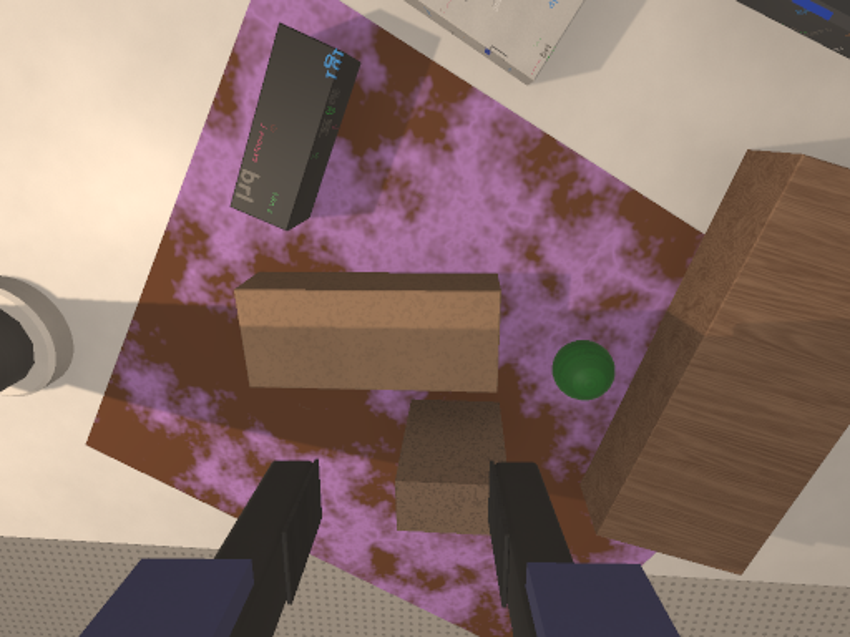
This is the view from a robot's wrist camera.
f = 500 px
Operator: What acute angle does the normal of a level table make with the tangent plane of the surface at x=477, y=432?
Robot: Roughly 0 degrees.
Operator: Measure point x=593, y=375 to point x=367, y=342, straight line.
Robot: Roughly 142 mm.
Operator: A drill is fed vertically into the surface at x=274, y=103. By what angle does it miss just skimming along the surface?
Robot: Roughly 90 degrees.
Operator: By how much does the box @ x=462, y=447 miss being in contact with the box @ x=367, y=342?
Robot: Roughly 29 mm.
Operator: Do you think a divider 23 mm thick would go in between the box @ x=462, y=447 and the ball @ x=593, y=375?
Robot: Yes.
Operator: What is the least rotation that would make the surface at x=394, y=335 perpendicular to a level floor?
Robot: Roughly 90 degrees.
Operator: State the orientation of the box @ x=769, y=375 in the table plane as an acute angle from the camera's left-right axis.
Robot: Roughly 74 degrees.
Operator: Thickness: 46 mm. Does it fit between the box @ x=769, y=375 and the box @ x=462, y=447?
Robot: Yes.
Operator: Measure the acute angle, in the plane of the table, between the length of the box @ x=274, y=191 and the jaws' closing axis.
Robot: Roughly 67 degrees.
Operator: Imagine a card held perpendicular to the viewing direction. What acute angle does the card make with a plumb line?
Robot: Roughly 68 degrees.
